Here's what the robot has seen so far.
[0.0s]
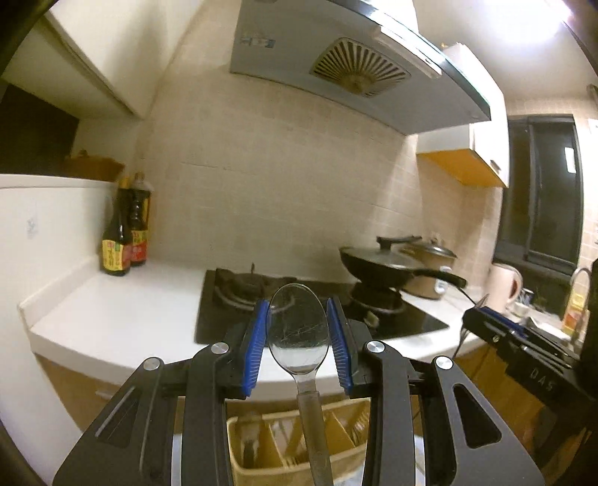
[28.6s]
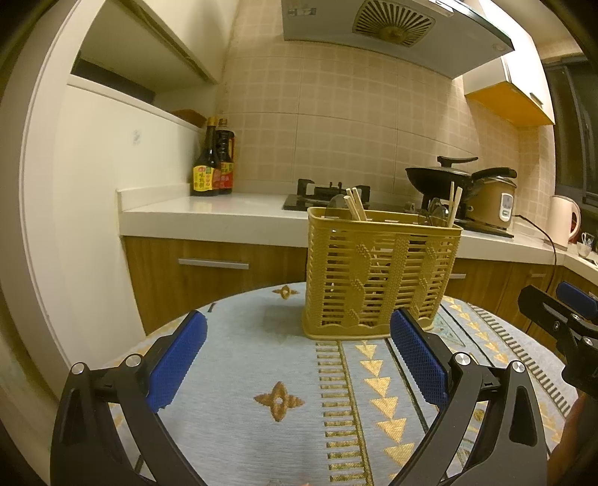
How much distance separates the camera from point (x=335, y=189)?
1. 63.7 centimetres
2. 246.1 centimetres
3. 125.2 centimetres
1.
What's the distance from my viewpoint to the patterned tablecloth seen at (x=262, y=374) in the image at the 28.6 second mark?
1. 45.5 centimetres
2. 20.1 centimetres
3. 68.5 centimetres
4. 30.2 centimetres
2.
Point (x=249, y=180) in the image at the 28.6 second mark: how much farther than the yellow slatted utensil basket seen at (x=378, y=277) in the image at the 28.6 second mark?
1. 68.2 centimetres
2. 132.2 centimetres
1.
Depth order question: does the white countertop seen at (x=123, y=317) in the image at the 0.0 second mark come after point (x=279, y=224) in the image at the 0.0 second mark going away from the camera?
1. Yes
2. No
2.
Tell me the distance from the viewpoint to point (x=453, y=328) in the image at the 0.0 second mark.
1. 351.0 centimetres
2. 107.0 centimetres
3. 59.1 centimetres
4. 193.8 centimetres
3.
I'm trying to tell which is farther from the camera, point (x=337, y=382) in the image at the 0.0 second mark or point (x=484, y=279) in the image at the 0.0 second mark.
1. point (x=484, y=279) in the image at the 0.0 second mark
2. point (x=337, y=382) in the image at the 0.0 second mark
1.
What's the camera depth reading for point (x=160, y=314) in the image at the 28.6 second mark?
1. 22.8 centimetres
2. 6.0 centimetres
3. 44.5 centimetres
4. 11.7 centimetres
3.
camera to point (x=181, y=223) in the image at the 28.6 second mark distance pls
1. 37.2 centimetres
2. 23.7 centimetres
1.
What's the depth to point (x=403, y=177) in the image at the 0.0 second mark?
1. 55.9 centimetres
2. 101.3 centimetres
2.
